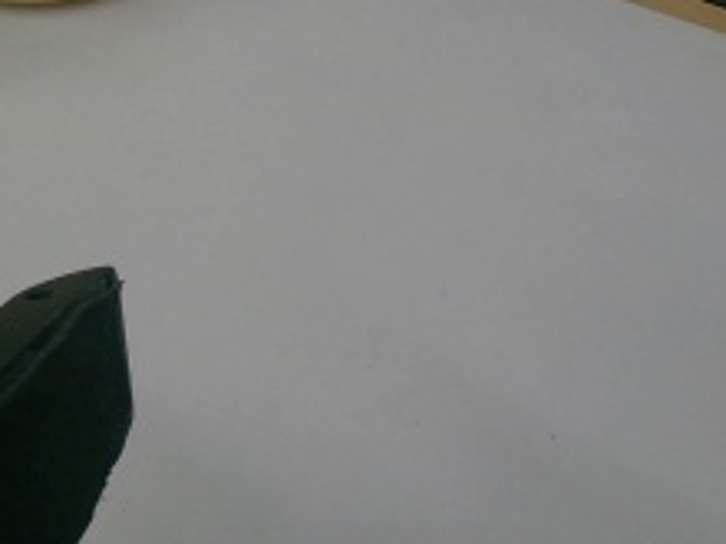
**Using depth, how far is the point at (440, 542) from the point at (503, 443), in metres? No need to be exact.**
Roughly 0.03 m.

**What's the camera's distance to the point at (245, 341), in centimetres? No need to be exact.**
Roughly 19 cm.

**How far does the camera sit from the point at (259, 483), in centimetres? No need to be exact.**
Roughly 16 cm.

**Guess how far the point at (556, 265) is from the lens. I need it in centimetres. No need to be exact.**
Roughly 23 cm.

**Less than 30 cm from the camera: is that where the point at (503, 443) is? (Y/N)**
Y.

